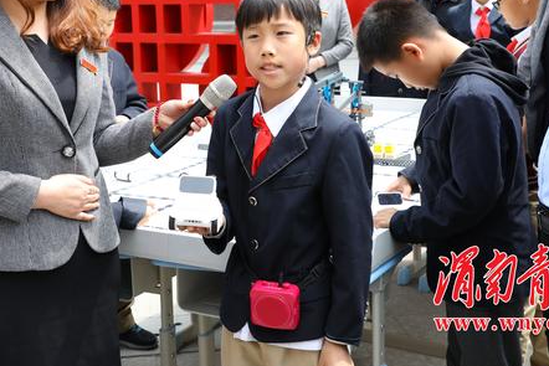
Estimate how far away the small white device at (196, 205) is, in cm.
178.5
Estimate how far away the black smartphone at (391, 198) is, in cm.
254.3
